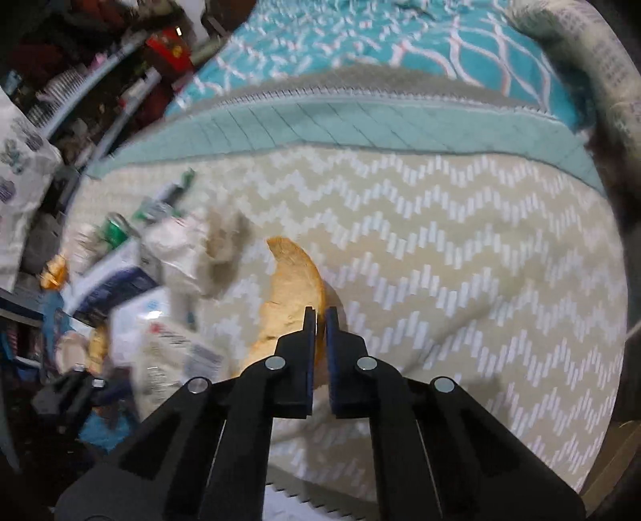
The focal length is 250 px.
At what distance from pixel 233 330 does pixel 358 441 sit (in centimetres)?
12.5

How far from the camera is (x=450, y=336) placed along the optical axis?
13.3 cm

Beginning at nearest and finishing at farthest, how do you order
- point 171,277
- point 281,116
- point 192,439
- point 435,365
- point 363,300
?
point 192,439, point 435,365, point 363,300, point 171,277, point 281,116

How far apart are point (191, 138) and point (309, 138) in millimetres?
228

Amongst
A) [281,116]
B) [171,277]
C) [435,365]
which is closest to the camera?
[435,365]

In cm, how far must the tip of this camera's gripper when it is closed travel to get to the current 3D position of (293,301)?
2.4

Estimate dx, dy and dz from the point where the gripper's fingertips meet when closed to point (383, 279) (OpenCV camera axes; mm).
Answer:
(41, -22, 34)

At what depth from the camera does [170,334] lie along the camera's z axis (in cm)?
15.0

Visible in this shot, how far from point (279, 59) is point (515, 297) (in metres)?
0.61

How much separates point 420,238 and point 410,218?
0.02 metres

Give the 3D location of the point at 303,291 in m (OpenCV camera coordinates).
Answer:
(-0.009, 0.019, 0.140)

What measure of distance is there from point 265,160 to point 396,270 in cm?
18.6

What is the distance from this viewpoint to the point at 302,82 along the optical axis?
0.28m

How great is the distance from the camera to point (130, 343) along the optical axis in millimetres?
165

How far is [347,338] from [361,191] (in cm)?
14.0

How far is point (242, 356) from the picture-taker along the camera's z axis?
0.563ft

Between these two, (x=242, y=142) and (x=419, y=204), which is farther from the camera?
(x=242, y=142)

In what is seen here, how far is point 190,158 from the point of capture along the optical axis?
1.059 ft

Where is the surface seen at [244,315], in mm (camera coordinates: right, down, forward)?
(-60, 46, 186)

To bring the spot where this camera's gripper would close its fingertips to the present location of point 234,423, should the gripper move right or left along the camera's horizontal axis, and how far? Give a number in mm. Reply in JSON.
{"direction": "left", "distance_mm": 22}

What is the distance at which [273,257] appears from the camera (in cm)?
19.9

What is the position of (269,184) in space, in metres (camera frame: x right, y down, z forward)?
(-0.050, -0.072, 0.234)

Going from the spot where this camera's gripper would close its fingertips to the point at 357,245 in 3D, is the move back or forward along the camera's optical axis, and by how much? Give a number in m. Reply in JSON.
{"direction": "forward", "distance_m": 0.051}

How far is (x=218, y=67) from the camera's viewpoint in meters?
0.50

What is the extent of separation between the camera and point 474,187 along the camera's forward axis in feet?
0.53

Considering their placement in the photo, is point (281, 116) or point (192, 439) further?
point (281, 116)

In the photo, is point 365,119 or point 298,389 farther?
point 365,119
